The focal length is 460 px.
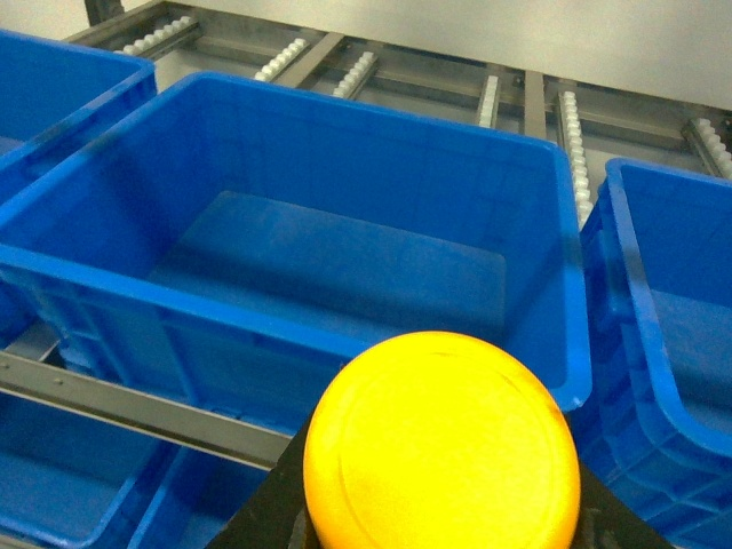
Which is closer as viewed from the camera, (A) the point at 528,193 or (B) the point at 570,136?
(A) the point at 528,193

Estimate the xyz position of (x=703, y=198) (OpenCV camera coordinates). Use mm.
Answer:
(348, -92, 474)

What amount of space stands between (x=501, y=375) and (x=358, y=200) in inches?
20.49

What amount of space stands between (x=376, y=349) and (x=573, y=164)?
85.2cm

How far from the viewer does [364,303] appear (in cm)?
51.3

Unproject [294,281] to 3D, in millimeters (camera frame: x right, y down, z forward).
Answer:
(-89, -4, 525)

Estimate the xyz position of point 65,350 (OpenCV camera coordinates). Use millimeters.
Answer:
(-263, 56, 391)

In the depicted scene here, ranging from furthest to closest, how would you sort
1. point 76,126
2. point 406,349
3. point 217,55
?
point 217,55 > point 76,126 > point 406,349

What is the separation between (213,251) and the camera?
21.37 inches

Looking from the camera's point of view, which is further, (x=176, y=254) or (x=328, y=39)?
(x=328, y=39)

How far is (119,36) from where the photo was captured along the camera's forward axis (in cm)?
98.9

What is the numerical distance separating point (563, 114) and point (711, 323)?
1.834ft

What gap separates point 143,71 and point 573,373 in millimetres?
529

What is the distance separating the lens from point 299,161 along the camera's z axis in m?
0.558

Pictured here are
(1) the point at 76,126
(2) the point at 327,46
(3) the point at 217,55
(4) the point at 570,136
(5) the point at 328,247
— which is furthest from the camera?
(3) the point at 217,55

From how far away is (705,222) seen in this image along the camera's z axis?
490 millimetres

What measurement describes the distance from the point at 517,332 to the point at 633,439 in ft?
0.519

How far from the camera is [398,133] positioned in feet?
1.638

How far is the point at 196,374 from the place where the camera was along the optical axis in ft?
1.160

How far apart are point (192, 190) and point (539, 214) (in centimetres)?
39.8

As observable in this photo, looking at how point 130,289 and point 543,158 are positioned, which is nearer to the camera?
point 130,289

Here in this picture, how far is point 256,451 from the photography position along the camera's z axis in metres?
0.414

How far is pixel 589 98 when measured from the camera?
1.006 metres
